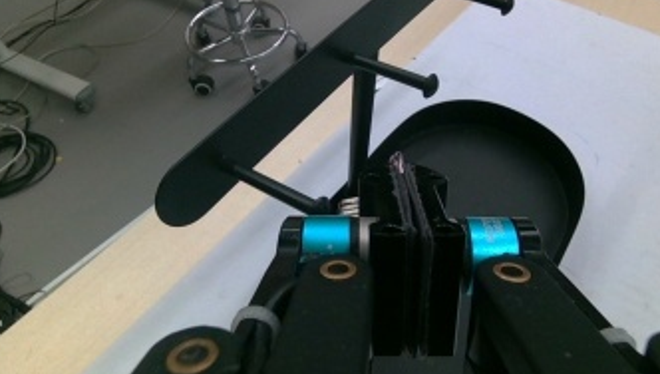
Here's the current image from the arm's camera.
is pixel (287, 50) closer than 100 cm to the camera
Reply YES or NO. NO.
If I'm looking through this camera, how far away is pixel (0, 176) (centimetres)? Around 130.2 cm.
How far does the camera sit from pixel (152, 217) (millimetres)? Around 367 mm.
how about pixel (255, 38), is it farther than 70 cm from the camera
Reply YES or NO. YES.
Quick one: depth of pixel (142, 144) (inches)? Around 52.8 in.
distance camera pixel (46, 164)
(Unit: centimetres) Around 131.5 cm.
